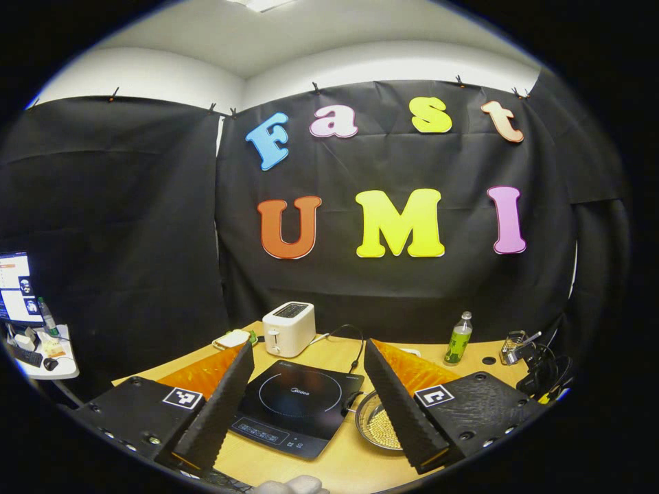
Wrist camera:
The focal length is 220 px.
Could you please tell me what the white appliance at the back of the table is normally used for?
Toasting bread
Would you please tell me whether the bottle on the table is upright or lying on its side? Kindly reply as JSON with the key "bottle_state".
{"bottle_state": "upright"}
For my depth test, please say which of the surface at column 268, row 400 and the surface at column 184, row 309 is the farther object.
The surface at column 184, row 309
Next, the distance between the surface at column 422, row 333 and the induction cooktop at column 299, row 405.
About 23.8 inches
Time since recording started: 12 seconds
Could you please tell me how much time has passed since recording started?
12 seconds
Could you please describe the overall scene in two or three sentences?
A wooden work surface stands in front of black fabric hung on the walls, with big colourful letters reading "Fast UMI" attached to it. On the surface are a black Midea cooktop, a white toaster, a metal pan and a bottle with green on it. Two dark gripper fingers with orange parts reach in from the lower edge of the view.
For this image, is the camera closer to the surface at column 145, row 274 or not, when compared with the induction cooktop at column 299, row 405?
No
